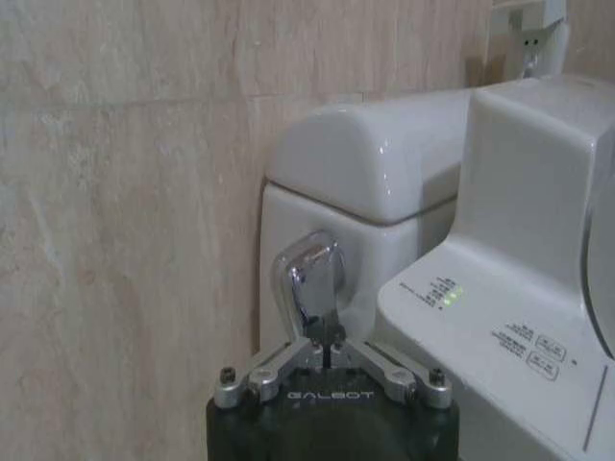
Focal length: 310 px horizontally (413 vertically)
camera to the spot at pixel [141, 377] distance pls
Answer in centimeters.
roughly 28 centimeters
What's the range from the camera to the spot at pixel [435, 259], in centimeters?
roughly 20 centimeters
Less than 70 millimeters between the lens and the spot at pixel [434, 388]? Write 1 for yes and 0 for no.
0
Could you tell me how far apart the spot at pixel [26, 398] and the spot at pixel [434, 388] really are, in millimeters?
roughly 275 millimeters
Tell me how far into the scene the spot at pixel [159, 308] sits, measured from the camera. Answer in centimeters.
roughly 29 centimeters
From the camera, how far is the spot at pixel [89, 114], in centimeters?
roughly 24 centimeters
